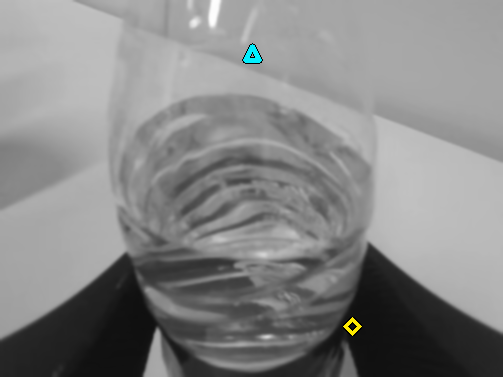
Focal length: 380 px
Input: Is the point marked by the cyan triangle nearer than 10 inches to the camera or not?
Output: No
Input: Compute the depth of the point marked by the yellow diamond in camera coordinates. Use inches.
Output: It's roughly 4.2 inches from the lens.
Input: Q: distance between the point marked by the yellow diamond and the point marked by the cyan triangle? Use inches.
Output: I get 13.4 inches.
